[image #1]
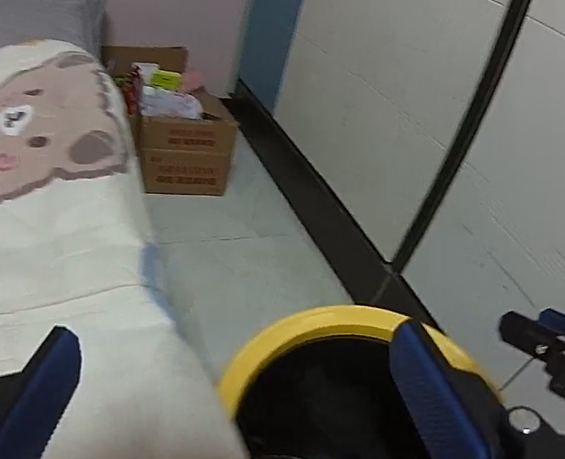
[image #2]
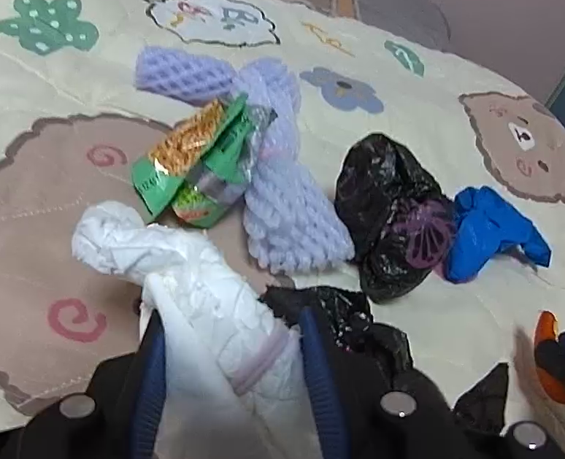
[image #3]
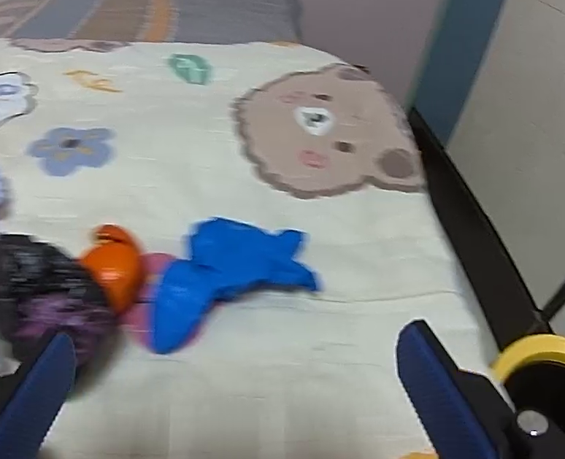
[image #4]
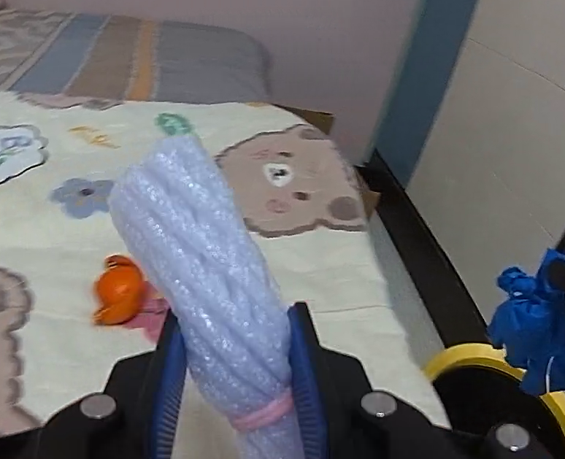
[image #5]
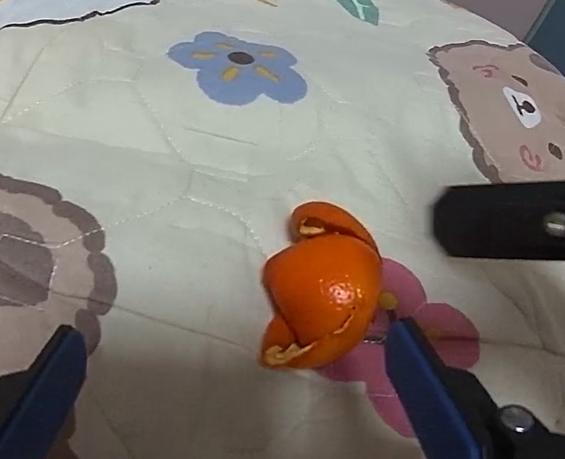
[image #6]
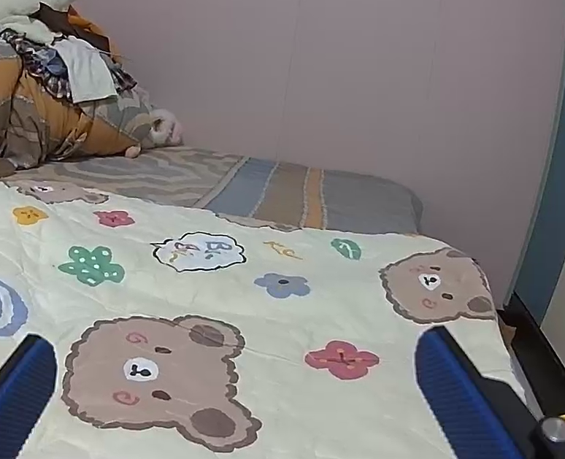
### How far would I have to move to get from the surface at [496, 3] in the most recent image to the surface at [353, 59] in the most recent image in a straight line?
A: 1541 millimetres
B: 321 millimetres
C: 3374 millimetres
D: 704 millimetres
D

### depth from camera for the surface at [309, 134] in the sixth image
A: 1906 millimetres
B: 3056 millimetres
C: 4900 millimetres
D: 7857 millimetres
A

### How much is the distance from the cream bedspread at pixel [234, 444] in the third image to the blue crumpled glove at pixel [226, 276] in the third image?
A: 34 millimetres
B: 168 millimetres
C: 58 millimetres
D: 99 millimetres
D

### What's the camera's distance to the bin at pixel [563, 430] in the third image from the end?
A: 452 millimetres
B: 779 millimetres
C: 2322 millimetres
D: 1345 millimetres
A

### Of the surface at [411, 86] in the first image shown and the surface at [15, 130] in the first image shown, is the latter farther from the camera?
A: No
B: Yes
A

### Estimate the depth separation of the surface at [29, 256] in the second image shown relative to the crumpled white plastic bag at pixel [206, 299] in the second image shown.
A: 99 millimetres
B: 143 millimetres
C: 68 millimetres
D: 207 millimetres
C

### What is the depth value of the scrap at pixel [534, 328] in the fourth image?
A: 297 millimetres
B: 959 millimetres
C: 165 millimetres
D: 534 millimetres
A

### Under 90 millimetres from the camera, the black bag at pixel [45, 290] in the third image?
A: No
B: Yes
A

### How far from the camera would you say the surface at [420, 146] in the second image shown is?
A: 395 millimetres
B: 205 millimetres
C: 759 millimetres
A

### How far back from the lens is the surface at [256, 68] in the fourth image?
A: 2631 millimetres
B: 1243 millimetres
B

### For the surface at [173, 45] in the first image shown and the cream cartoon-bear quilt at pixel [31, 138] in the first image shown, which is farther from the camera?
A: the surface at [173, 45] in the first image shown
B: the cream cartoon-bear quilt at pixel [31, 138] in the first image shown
A

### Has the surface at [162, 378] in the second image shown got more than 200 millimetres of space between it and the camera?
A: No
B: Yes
A

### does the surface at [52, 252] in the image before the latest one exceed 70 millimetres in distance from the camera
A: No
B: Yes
B

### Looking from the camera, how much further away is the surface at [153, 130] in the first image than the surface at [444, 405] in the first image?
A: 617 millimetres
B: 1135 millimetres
B

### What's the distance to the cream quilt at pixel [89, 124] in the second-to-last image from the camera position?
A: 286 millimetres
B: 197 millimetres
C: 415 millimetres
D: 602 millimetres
B

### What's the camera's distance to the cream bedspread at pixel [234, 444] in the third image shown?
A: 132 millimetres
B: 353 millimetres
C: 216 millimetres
C

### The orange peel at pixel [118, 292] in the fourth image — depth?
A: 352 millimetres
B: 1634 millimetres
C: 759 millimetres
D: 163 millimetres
A

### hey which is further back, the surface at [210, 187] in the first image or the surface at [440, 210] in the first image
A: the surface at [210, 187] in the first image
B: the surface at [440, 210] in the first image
A

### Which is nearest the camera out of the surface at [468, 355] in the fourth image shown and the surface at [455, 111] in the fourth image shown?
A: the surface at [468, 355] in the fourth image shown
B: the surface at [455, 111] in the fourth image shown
A

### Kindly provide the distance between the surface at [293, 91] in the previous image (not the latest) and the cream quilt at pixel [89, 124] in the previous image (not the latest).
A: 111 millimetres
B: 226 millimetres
A

